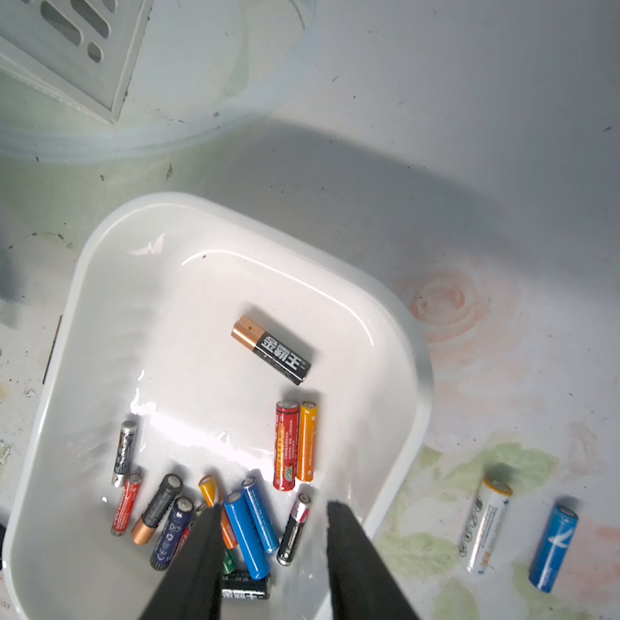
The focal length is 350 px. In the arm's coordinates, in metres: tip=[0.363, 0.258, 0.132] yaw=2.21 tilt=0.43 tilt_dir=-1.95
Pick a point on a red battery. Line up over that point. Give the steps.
Red battery: pixel (287, 409)
Where the gripper would land: (266, 517)
Gap right in the picture ≈ -0.014 m (as if seen from straight overhead; perspective puts the point's pixel right of the landing spot)
Gap up in the picture ≈ -0.011 m (as if seen from straight overhead; perspective puts the point's pixel above the landing spot)
Picture right, in the arm's axes = (cos(yaw), sin(yaw)) = (cos(2.21), sin(2.21)) = (-0.597, 0.803)
Picture up, in the arm's axes = (-sin(yaw), cos(yaw)) = (-0.803, -0.597)
Move = gap right × picture right + gap up × picture up = -0.014 × (-0.597, 0.803) + (-0.011) × (-0.803, -0.597) = (0.017, -0.005) m
New position = tip + move = (0.363, 0.258) + (0.017, -0.005) = (0.380, 0.253) m
Length of the move = √(0.017² + (-0.005)²) = 0.018 m
Lined up before moving (within 0.02 m)? 0.018 < 0.02, so yes
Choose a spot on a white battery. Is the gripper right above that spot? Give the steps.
White battery: pixel (490, 502)
Where the gripper would land: (266, 517)
Gap right in the picture ≈ 0.096 m
Gap up in the picture ≈ -0.049 m (as if seen from straight overhead; perspective puts the point's pixel above the landing spot)
Picture right, in the arm's axes = (cos(yaw), sin(yaw)) = (cos(2.21), sin(2.21)) = (-0.597, 0.803)
Picture up, in the arm's axes = (-sin(yaw), cos(yaw)) = (-0.803, -0.597)
Move = gap right × picture right + gap up × picture up = 0.096 × (-0.597, 0.803) + (-0.049) × (-0.803, -0.597) = (-0.018, 0.106) m
New position = tip + move = (0.363, 0.258) + (-0.018, 0.106) = (0.345, 0.364) m
Length of the move = √((-0.018)² + 0.106²) = 0.108 m
Lined up (within 0.02 m)? 0.108 ≥ 0.02, so no
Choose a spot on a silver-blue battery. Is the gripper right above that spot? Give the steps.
Silver-blue battery: pixel (263, 524)
Where the gripper would land: (266, 517)
Gap right in the picture ≈ -0.029 m
Gap up in the picture ≈ -0.083 m
Picture right, in the arm's axes = (cos(yaw), sin(yaw)) = (cos(2.21), sin(2.21)) = (-0.597, 0.803)
Picture up, in the arm's axes = (-sin(yaw), cos(yaw)) = (-0.803, -0.597)
Move = gap right × picture right + gap up × picture up = -0.029 × (-0.597, 0.803) + (-0.083) × (-0.803, -0.597) = (0.084, 0.026) m
New position = tip + move = (0.363, 0.258) + (0.084, 0.026) = (0.447, 0.284) m
Length of the move = √(0.084² + 0.026²) = 0.088 m
Lined up (within 0.02 m)? 0.088 ≥ 0.02, so no
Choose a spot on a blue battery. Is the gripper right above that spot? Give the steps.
Blue battery: pixel (562, 522)
Where the gripper would land: (266, 517)
Gap right in the picture ≈ 0.132 m
Gap up in the picture ≈ -0.057 m
Picture right, in the arm's axes = (cos(yaw), sin(yaw)) = (cos(2.21), sin(2.21)) = (-0.597, 0.803)
Picture up, in the arm's axes = (-sin(yaw), cos(yaw)) = (-0.803, -0.597)
Move = gap right × picture right + gap up × picture up = 0.132 × (-0.597, 0.803) + (-0.057) × (-0.803, -0.597) = (-0.033, 0.140) m
New position = tip + move = (0.363, 0.258) + (-0.033, 0.140) = (0.330, 0.398) m
Length of the move = √((-0.033)² + 0.140²) = 0.144 m
Lined up (within 0.02 m)? 0.144 ≥ 0.02, so no
